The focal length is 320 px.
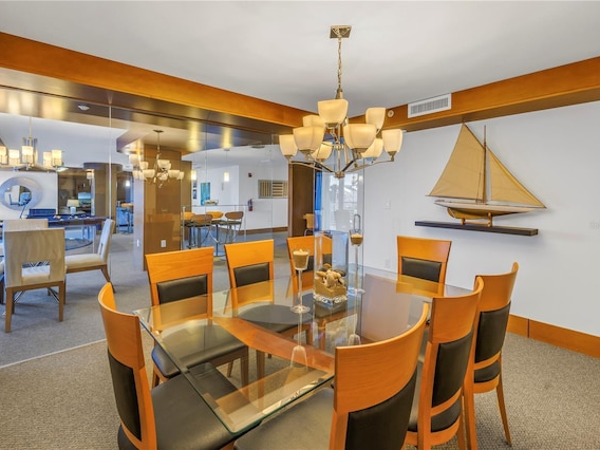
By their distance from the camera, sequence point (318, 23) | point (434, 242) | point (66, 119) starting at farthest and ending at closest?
1. point (66, 119)
2. point (434, 242)
3. point (318, 23)

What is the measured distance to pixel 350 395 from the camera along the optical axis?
90cm

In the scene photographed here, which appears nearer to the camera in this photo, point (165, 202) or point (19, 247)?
point (19, 247)

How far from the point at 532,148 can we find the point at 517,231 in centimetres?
86

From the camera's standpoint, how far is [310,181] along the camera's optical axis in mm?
7841

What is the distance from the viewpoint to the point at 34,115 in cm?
318

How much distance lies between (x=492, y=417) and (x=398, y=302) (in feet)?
2.90

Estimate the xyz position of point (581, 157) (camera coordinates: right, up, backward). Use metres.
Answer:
(2.57, 0.61, -3.03)

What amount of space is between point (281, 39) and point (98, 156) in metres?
4.11

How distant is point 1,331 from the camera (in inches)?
118

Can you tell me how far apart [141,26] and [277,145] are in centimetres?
275

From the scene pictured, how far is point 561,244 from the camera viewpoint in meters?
3.16

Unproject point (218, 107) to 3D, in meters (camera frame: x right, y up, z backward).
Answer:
(-0.86, 1.23, -3.32)

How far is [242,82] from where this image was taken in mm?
3139

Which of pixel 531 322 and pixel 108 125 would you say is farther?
pixel 108 125

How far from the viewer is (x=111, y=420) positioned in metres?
1.94

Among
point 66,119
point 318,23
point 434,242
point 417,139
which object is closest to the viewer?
point 318,23

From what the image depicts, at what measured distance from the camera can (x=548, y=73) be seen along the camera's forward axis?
9.44 feet

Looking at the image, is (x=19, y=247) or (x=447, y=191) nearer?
(x=19, y=247)

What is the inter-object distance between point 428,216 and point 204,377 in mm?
3473

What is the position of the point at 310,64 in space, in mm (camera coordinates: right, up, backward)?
(80, 1346, -2713)

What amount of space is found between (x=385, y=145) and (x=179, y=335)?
186 cm

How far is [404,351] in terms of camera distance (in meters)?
0.95
